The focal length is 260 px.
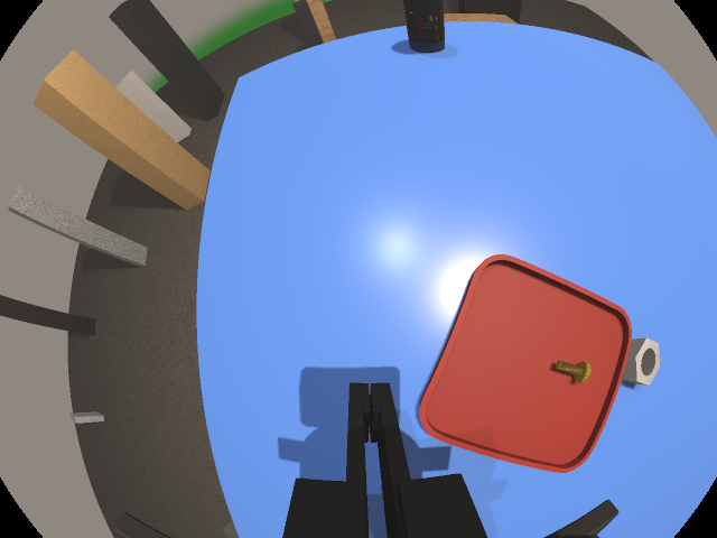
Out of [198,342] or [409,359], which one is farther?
[198,342]

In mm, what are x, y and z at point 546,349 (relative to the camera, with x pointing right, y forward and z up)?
(121, 130, -51)

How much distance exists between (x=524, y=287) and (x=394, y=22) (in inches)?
113.51

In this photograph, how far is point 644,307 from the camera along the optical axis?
0.113 m

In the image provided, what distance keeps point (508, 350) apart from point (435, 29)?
12.92 inches

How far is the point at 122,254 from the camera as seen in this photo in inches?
50.65

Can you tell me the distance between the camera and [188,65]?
52.05 inches

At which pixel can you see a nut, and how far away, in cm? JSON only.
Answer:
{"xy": [633, 359], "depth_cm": 9.8}

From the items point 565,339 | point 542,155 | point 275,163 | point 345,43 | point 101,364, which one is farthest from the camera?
point 101,364

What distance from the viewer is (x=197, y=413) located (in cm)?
109.7

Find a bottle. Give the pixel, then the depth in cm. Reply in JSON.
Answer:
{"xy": [425, 25], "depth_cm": 19.0}

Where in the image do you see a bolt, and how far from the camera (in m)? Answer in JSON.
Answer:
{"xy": [578, 371], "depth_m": 0.111}

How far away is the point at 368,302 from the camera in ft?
0.551

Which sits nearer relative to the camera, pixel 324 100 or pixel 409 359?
pixel 409 359

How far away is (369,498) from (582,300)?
0.660 feet

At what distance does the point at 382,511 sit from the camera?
124mm

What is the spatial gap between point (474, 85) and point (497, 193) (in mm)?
137

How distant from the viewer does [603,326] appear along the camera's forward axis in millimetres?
120

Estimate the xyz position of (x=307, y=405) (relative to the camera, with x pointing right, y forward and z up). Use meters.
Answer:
(-0.035, 0.158, -0.093)

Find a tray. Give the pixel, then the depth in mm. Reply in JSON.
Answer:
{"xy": [517, 373], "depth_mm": 131}

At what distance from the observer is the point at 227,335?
0.185 metres
